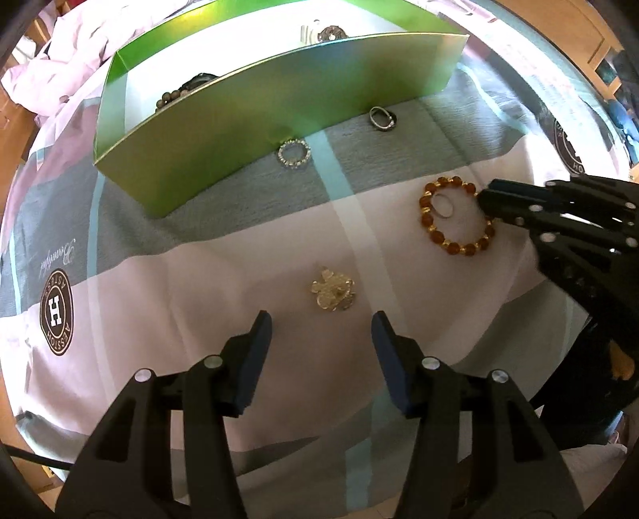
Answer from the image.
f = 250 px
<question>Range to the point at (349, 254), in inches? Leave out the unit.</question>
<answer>5.4</answer>
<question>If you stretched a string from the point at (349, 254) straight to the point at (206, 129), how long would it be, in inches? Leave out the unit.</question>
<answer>4.1</answer>
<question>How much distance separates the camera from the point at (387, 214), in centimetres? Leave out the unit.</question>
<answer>14.4</answer>
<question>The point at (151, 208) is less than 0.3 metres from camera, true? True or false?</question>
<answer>True</answer>
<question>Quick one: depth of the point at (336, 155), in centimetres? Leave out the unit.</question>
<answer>15.5</answer>
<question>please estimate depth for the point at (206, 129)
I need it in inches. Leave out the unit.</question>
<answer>4.2</answer>
